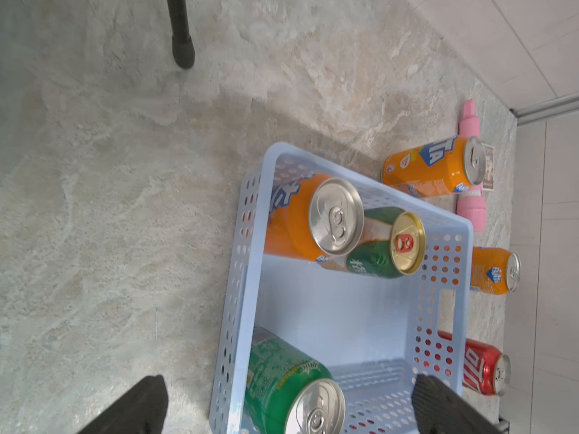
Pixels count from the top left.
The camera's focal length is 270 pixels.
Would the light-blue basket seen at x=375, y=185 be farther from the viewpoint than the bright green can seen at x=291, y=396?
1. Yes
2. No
1.
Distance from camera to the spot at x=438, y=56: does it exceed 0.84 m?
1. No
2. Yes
1.
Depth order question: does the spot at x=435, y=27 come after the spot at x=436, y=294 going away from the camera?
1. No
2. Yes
2.
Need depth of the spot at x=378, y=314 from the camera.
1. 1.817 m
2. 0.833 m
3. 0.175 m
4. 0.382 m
4.
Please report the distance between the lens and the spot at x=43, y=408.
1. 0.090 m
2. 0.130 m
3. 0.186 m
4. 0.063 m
3.
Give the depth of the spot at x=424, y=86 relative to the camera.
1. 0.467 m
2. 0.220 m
1.
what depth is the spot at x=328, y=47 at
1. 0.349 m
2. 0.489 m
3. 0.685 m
1.
